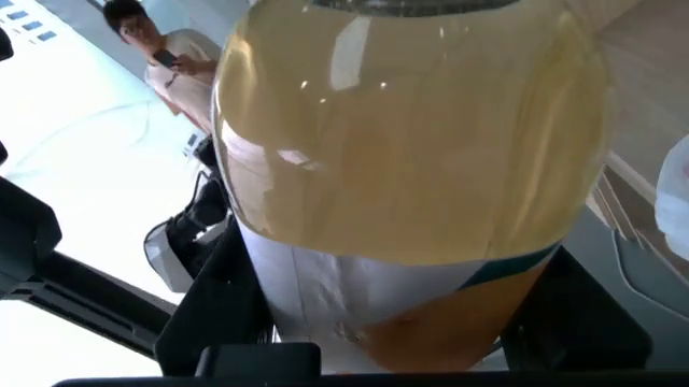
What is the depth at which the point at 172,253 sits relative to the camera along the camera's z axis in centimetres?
73.1

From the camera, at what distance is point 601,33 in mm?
667

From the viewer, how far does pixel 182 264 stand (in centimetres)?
74.2

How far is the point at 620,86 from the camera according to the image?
22.48 inches

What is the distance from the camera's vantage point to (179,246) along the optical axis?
736mm
